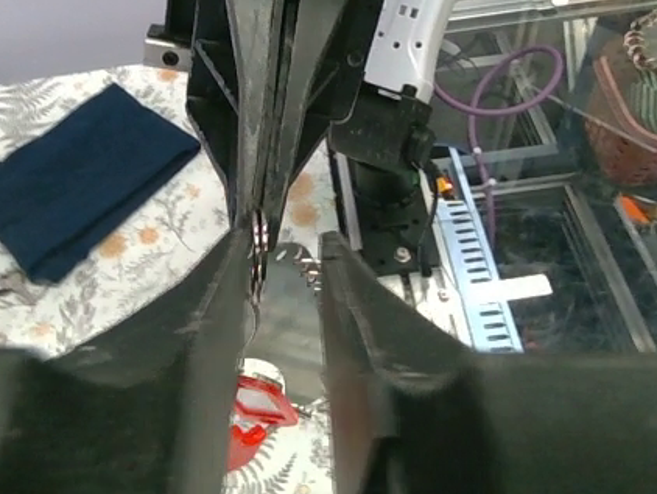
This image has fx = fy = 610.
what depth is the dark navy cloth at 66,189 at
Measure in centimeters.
65.7 centimeters

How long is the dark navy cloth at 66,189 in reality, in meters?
0.217 meters

